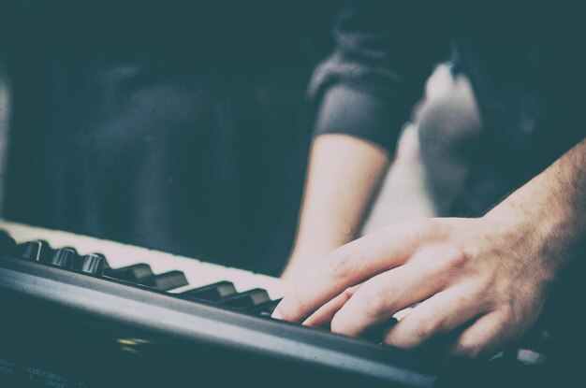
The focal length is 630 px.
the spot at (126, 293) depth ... 45 cm
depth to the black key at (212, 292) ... 54 cm
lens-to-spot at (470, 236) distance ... 51 cm
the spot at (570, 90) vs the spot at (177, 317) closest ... the spot at (177, 317)
